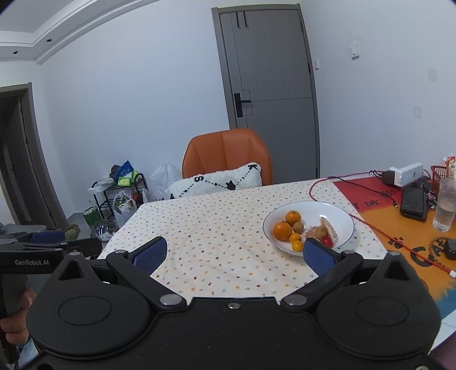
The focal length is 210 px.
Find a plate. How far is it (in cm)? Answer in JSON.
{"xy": [311, 210], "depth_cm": 51.5}
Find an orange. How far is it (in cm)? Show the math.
Location: (282, 230)
Endpoints: (274, 226), (290, 235)
Apparent size = √((290 - 274)² + (235 - 226)²) = 18 px
Real size ≈ 4.0 cm
Depth = focal length × real size / apparent size = 210 × 4.0 / 18 = 46.7 cm
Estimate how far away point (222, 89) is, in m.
1.855
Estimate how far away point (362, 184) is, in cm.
64.4
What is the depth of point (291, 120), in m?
1.957
